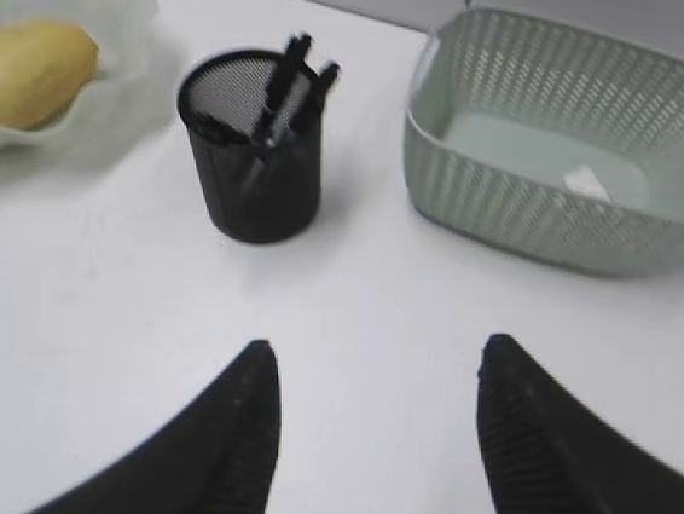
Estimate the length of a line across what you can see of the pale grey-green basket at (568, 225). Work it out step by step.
Real size ≈ 16.6 cm
Edges: (540, 261), (607, 36)
Size in pixels = √((607 − 540)² + (261 − 36)²) = 235 px
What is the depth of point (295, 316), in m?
0.358
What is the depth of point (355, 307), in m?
0.365
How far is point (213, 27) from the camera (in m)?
0.485
